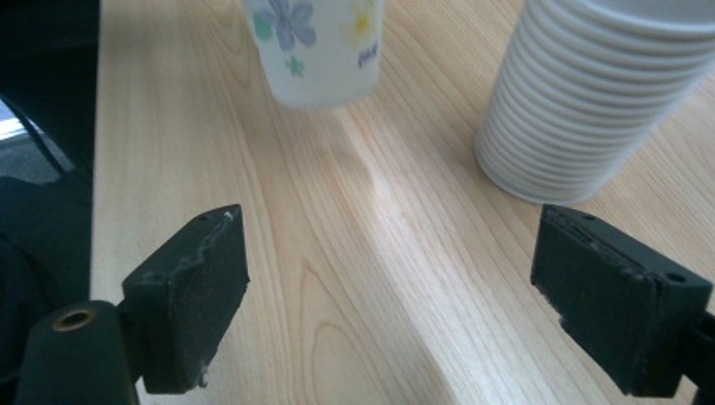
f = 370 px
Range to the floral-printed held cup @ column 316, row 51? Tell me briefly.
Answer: 14.5 cm or so.
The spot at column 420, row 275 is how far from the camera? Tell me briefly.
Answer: Approximately 17.3 cm.
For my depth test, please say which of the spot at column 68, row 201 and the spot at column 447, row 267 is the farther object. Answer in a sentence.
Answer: The more distant is the spot at column 68, row 201.
